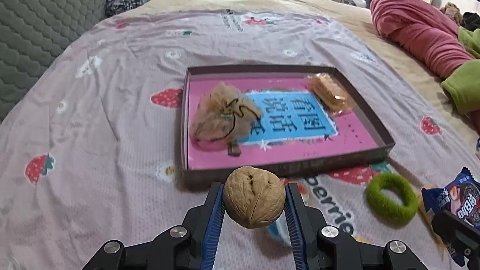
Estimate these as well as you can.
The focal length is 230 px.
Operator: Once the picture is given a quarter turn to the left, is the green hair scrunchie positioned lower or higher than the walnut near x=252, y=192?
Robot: higher
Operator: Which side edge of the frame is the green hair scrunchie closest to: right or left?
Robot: right
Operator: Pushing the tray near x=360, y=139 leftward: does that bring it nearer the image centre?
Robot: yes
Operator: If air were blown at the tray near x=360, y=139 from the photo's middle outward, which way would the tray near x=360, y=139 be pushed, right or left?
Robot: right
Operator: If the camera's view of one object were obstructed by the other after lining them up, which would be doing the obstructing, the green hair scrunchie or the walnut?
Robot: the walnut
